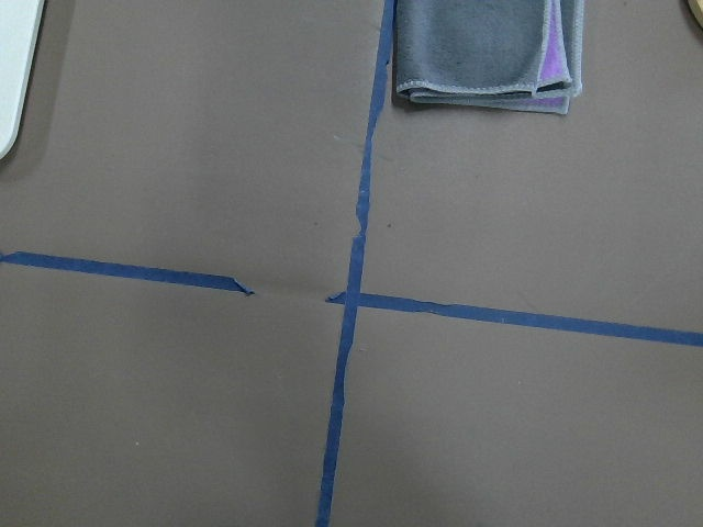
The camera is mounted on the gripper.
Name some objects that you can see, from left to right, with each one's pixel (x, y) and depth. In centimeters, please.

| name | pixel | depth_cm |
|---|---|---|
| white plastic tray | [19, 19] | 38.6 |
| blue tape | [219, 282] | 38.1 |
| blue tape | [383, 51] | 38.3 |
| blue tape | [388, 303] | 37.8 |
| gray folded cloth | [520, 55] | 36.5 |

